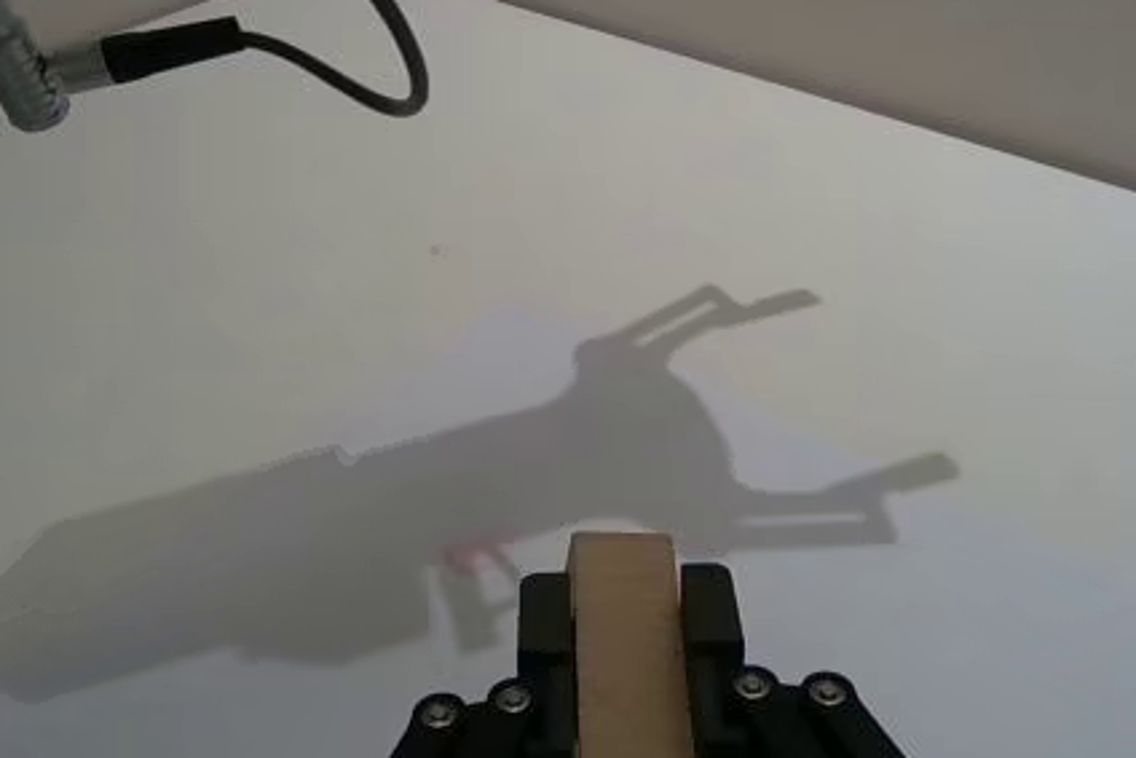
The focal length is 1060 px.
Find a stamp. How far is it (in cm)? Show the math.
Pixel: (628, 716)
Opposite edges: (576, 675), (683, 671)
Size in the image = √((683 - 576)² + (675 - 671)²) = 107 px
Real size ≈ 1.6 cm
Depth = focal length × real size / size in the image = 1060 × 1.6 / 107 = 15.9 cm
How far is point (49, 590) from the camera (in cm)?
29.8
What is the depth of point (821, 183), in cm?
43.3
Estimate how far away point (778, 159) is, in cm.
45.2
